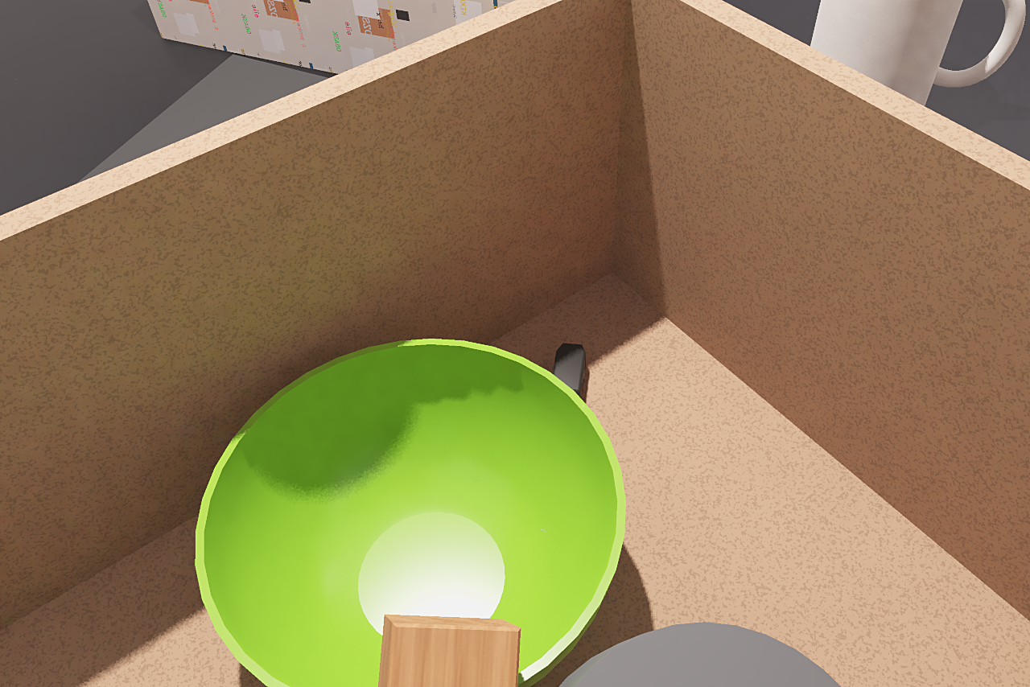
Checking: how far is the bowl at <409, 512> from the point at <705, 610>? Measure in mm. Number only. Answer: 129
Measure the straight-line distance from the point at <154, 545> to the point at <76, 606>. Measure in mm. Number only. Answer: 37
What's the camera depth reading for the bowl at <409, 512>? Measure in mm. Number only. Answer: 378
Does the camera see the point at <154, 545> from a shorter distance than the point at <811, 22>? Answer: Yes.
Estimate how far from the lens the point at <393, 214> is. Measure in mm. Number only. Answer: 349
